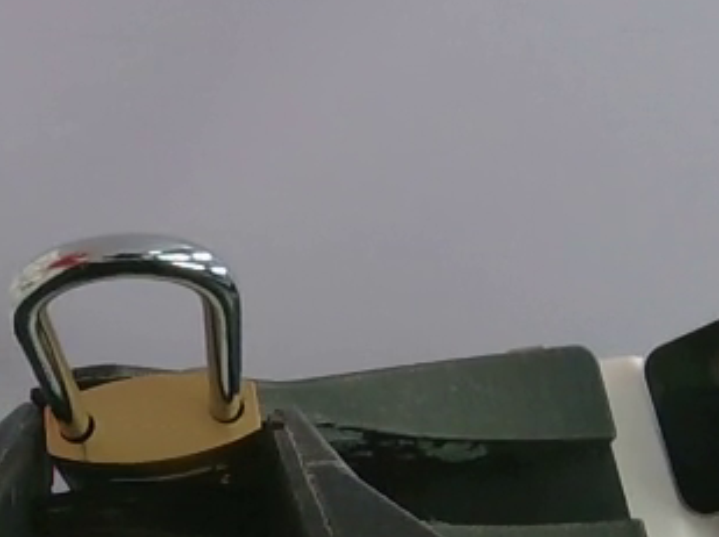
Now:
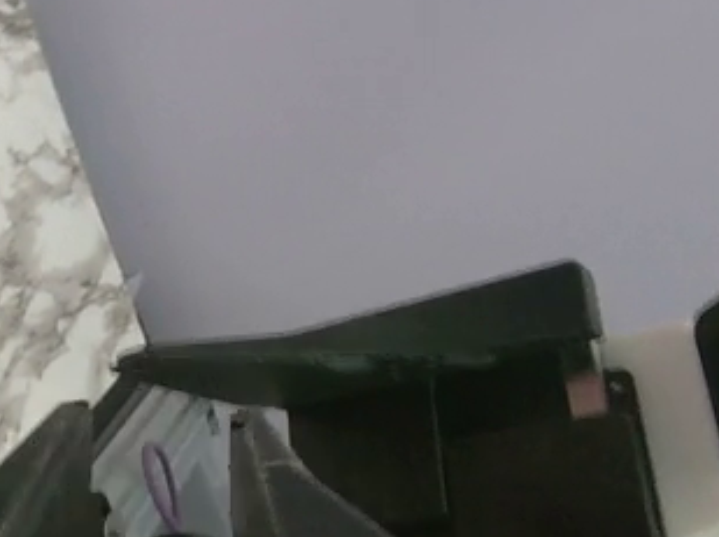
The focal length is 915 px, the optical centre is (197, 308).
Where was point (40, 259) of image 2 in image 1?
out of view
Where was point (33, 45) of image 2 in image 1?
out of view
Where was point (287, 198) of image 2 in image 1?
[67, 216]
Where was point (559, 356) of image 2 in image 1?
moved
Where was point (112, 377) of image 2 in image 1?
out of view
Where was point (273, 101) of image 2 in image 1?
[48, 114]
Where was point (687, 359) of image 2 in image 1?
moved
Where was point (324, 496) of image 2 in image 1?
on the gripper
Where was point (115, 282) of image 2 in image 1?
out of view
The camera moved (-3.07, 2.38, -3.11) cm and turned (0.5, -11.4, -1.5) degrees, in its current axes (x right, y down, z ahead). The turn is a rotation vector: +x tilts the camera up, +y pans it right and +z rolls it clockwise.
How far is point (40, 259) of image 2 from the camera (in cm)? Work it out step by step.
Same point in image 1: out of view, so can't triangulate
Estimated depth ≈ 66.4 cm
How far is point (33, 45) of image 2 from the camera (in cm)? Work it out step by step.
Same point in image 1: out of view, so can't triangulate
Estimated depth ≈ 70.0 cm
